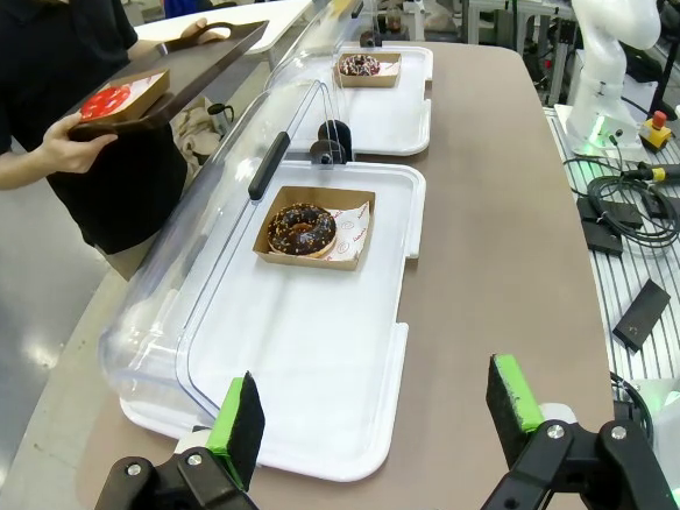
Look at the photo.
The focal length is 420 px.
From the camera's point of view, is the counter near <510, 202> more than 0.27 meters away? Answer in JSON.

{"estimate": true}

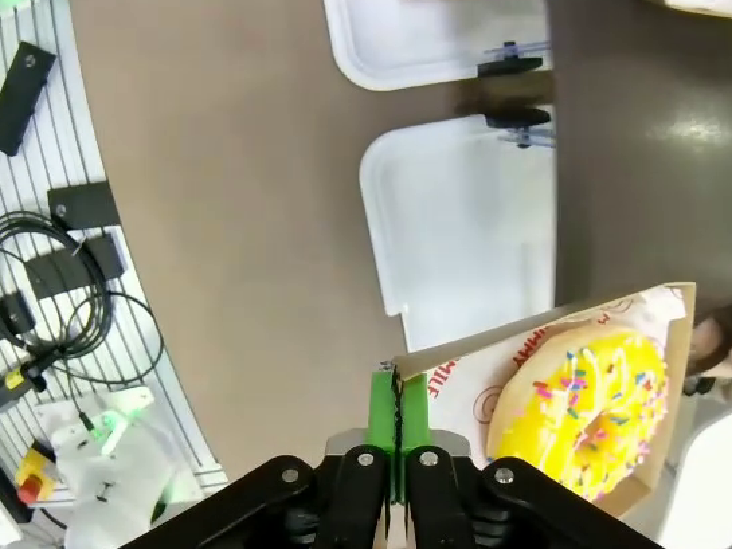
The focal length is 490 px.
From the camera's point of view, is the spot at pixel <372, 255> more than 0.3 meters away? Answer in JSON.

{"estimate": true}

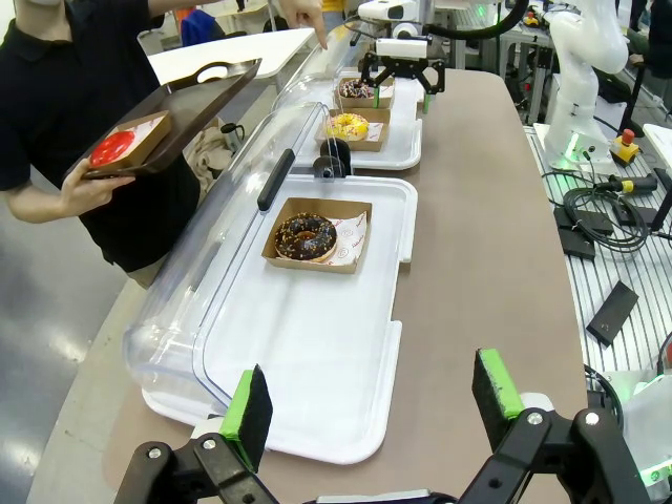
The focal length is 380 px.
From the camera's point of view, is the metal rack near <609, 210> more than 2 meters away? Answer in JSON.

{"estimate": false}

